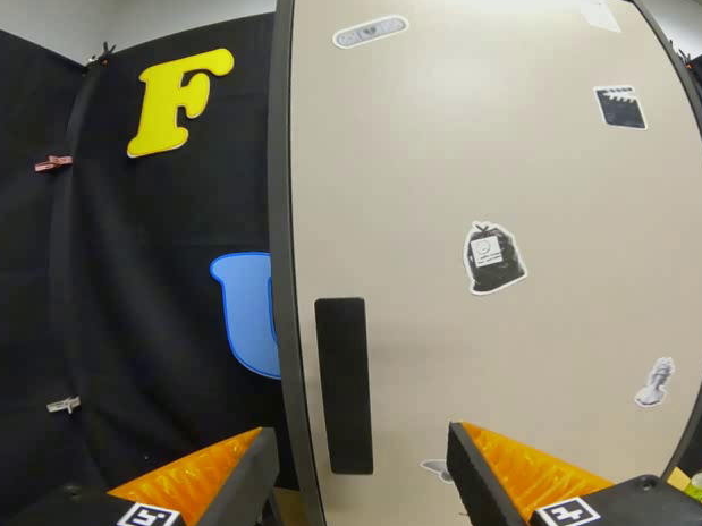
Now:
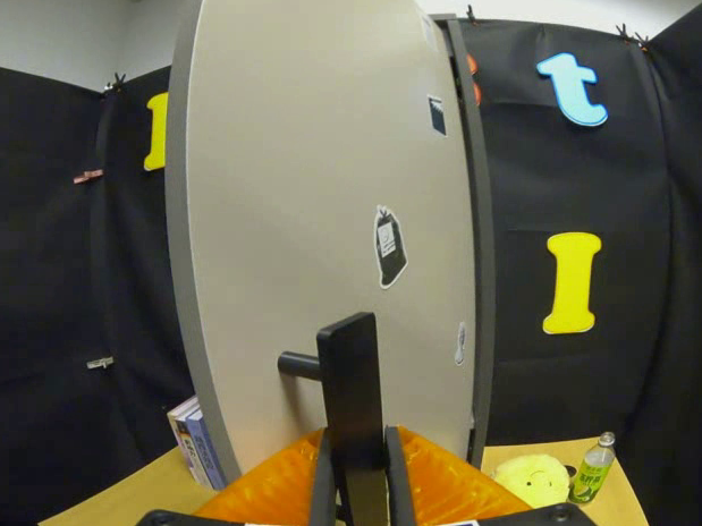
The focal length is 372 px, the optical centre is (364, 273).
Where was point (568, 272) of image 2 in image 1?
hidden
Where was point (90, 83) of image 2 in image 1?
[71, 53]
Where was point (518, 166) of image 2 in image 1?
hidden
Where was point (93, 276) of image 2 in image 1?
[54, 289]
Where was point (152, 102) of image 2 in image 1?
[145, 75]
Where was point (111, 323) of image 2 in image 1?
[76, 354]
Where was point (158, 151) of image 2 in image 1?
[151, 133]
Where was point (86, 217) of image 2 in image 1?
[48, 214]
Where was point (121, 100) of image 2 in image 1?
[106, 74]
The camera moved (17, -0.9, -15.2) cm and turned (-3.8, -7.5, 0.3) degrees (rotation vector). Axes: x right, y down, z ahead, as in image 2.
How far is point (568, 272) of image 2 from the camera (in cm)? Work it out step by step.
In image 1: hidden, so can't triangulate
Depth by eye: about 83.6 cm
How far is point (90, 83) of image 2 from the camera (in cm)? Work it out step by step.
In image 1: (71, 53)
Lens distortion: too large to triangulate
Depth by eye: about 87.1 cm
